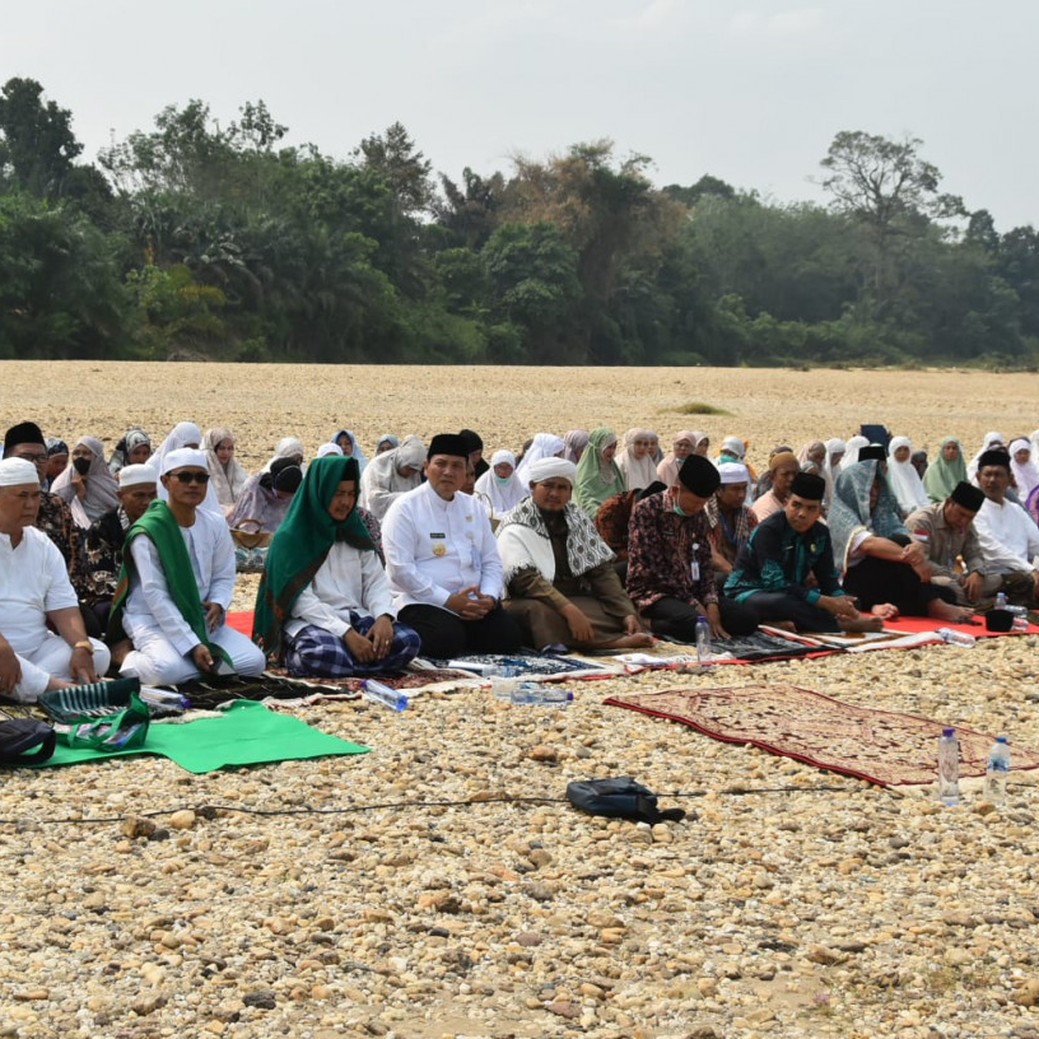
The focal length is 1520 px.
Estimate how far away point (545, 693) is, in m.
6.246
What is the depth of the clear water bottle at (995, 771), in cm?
498.4
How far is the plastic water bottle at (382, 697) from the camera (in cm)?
619.1
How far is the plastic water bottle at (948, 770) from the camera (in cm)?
498.8
